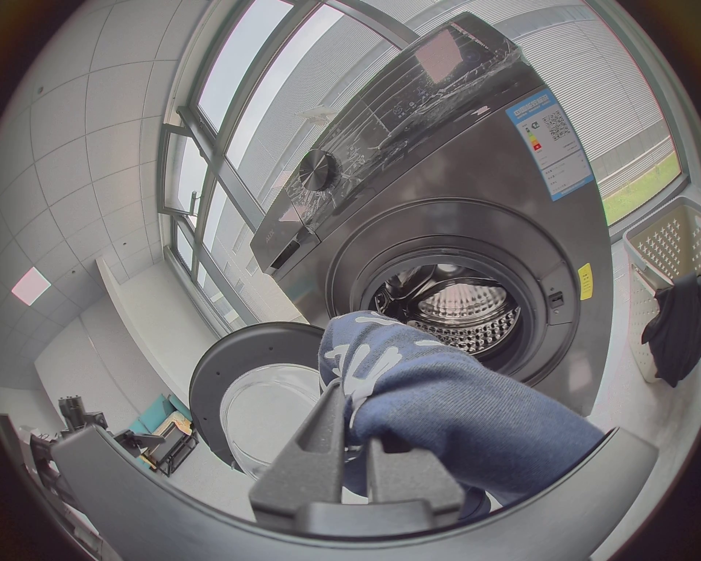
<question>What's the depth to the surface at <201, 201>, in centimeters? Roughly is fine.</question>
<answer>171</answer>
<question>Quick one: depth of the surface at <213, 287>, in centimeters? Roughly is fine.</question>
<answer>278</answer>
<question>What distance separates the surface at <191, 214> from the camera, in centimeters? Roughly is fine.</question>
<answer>189</answer>
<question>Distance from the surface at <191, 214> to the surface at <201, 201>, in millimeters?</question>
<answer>374</answer>
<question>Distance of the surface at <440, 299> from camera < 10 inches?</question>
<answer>No</answer>
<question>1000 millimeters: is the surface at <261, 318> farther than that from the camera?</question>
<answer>Yes</answer>
